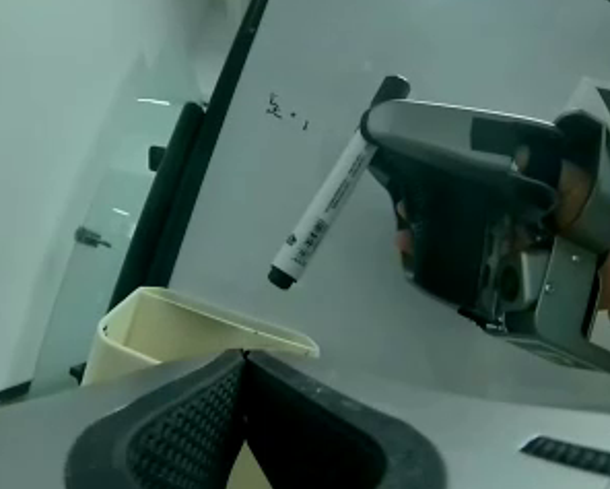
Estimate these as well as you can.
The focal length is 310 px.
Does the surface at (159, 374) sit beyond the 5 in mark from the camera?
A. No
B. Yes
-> A
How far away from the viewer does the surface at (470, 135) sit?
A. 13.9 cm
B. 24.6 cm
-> A
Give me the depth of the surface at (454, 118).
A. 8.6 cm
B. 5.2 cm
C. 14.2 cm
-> C
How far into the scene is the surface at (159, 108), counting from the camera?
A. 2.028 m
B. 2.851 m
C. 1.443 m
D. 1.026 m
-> A
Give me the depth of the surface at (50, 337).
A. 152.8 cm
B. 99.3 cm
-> A
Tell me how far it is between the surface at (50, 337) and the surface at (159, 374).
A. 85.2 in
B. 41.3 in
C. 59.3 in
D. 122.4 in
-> A
